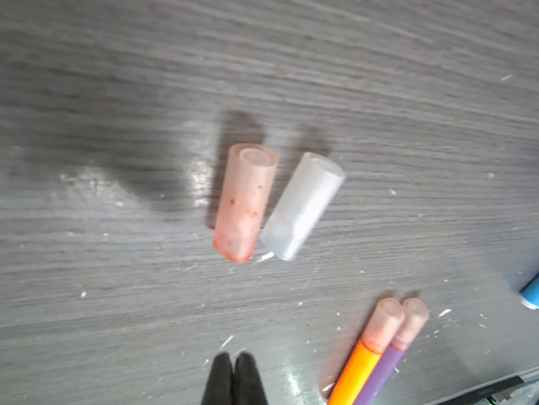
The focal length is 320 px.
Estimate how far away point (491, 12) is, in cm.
10.4
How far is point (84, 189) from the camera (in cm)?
9.3
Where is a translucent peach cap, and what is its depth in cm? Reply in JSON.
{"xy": [415, 309], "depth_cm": 20.2}
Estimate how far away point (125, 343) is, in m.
0.139
